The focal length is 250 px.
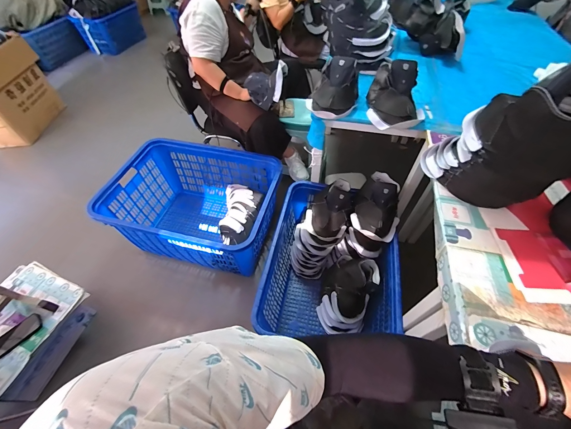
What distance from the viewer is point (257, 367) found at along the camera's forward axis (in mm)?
267

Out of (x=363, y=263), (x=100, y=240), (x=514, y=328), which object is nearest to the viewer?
(x=514, y=328)

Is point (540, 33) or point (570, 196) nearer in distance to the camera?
point (570, 196)

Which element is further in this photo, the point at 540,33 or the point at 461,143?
the point at 540,33

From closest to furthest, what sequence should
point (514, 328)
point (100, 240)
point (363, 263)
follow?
1. point (514, 328)
2. point (363, 263)
3. point (100, 240)

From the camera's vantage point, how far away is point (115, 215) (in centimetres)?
129.7

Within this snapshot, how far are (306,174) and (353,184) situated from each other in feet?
0.997

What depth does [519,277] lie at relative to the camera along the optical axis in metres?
0.564

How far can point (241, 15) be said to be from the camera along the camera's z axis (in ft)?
5.058

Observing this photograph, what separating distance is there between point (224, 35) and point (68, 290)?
4.478 feet

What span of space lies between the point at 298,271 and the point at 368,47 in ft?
3.557

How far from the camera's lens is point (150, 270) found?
1461 mm

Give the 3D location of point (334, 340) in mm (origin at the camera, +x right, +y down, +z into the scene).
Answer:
(69, 177, 357)

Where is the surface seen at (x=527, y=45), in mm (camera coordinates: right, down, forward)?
(1412, -984, 1482)

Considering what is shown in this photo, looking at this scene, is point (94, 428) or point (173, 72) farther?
point (173, 72)

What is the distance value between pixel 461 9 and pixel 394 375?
6.175 feet

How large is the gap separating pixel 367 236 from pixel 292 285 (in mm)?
498

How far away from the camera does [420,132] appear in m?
0.935

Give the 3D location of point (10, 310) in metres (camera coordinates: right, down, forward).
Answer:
(-1.128, 0.391, 1.043)

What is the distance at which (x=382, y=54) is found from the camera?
112.9 cm

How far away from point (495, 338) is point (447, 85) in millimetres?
1026

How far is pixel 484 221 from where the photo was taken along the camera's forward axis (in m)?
0.663

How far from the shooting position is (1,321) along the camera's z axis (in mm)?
1027
